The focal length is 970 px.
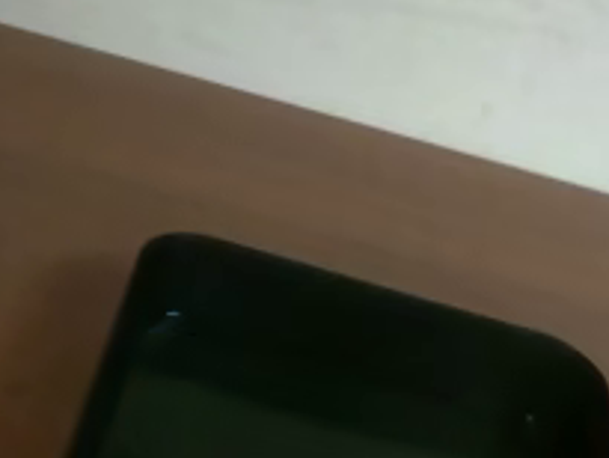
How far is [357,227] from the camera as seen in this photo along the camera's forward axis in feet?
1.713

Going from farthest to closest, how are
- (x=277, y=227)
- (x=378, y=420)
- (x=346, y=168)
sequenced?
(x=346, y=168) → (x=277, y=227) → (x=378, y=420)

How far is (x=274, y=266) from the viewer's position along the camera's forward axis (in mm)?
385

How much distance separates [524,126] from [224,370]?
0.335m

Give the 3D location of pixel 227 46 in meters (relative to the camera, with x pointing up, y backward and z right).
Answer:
(0.117, -0.615, -0.051)

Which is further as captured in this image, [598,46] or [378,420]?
[598,46]

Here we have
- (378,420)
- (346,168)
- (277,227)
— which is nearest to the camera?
(378,420)

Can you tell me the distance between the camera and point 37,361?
360mm

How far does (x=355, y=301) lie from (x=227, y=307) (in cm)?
5.2

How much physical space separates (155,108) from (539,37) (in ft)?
0.795

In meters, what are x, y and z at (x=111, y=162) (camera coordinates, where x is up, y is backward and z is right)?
(0.035, -0.503, -0.102)

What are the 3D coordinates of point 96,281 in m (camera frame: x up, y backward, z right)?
(-0.022, -0.412, -0.090)

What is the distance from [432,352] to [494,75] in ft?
0.907

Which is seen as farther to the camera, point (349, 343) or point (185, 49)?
point (185, 49)

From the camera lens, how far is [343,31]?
0.608 metres

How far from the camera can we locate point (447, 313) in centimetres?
39.2

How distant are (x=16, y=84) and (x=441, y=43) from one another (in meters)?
0.262

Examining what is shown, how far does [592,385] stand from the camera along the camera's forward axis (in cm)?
38.2

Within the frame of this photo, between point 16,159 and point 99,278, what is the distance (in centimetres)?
10.1

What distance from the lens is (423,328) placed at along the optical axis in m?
0.395

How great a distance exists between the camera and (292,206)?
520 mm

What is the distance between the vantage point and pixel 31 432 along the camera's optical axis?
0.329 meters

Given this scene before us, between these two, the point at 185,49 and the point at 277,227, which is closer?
the point at 277,227
